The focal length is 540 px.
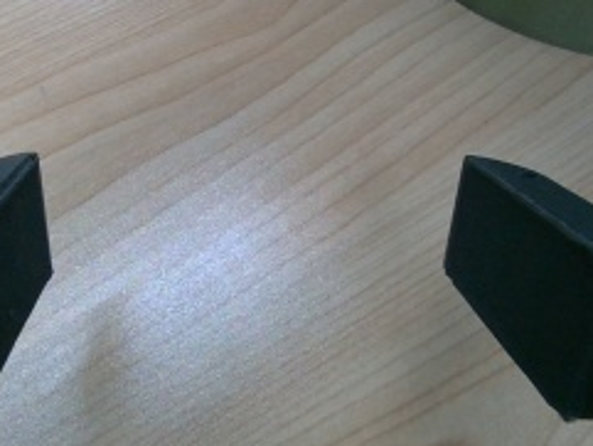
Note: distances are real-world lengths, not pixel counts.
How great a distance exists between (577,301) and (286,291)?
6.7 cm

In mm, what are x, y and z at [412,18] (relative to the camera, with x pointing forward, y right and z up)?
(177, 37, 66)

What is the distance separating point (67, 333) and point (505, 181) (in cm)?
9.9

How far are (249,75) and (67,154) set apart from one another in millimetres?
59

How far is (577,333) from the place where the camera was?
0.269 ft

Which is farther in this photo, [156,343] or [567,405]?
[156,343]

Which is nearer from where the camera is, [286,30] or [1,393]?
[1,393]

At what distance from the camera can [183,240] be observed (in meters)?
0.14

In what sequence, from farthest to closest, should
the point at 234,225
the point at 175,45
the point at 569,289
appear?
1. the point at 175,45
2. the point at 234,225
3. the point at 569,289

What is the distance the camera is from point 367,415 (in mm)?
124

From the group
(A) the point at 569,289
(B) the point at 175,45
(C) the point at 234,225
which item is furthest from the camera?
(B) the point at 175,45

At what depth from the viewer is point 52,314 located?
123 millimetres

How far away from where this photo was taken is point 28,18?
15.8 centimetres

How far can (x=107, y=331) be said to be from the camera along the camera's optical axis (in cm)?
12.3

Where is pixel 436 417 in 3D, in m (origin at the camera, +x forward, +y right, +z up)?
(0.127, 0.031, -0.043)

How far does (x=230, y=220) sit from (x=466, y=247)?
0.06 metres

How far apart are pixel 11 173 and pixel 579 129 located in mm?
154

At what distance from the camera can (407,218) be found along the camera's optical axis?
5.77 inches

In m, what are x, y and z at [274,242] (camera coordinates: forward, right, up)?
(0.138, -0.006, -0.005)

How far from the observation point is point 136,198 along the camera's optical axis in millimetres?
138

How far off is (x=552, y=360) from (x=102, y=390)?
0.09m

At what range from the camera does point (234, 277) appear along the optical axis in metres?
0.13
